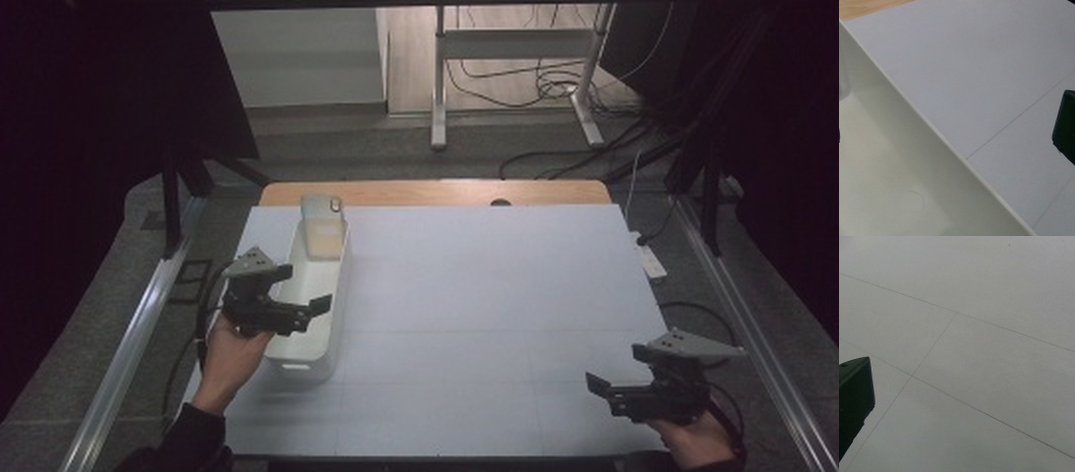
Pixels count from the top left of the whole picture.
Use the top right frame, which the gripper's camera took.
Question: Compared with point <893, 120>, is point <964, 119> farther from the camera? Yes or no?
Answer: Yes

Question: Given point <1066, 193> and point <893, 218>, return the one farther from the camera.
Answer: point <1066, 193>

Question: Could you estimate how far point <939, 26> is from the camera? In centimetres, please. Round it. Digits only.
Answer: 40

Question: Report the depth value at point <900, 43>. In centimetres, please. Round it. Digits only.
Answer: 35

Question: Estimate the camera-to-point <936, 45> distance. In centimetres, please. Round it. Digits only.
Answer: 36

